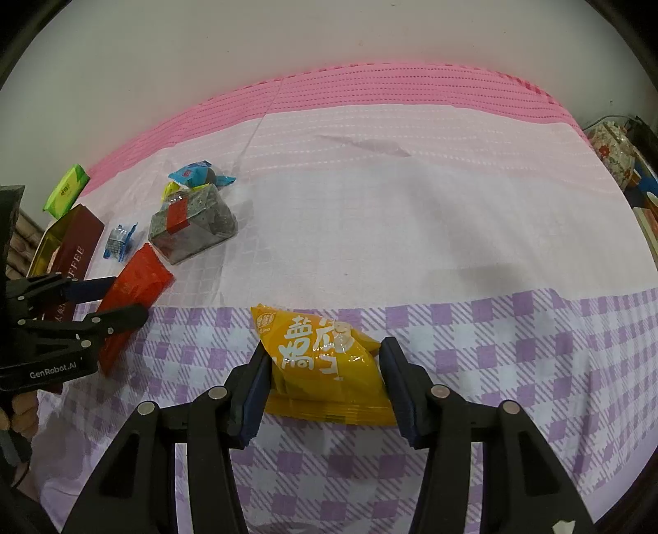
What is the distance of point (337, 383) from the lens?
92 millimetres

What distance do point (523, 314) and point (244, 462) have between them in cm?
17.6

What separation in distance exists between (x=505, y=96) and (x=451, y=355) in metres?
0.380

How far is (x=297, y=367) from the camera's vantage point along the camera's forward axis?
0.302 ft

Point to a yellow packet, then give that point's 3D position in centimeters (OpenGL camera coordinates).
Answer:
(325,362), at (-0.1, -3.1, -9.1)

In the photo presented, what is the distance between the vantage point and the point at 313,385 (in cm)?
9.3

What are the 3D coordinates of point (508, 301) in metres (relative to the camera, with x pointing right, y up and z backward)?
(0.106, -0.013, -0.120)

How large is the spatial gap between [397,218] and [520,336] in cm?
10.8

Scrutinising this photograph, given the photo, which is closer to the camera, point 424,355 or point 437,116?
point 424,355

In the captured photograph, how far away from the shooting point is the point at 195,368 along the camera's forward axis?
0.132 m

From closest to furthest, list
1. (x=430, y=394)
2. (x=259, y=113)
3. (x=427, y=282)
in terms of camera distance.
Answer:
(x=430, y=394), (x=427, y=282), (x=259, y=113)

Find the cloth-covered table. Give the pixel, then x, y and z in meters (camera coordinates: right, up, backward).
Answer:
[411, 214], at (0.056, 0.043, -0.158)

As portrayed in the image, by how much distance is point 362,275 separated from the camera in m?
0.144

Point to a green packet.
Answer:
(66, 191)

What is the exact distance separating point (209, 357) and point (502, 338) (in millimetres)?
169

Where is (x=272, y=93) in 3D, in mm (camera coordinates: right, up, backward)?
(-83, 275, -296)

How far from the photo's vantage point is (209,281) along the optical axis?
0.159m

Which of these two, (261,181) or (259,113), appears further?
(259,113)

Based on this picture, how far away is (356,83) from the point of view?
0.884 feet

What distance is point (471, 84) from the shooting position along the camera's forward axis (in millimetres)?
241
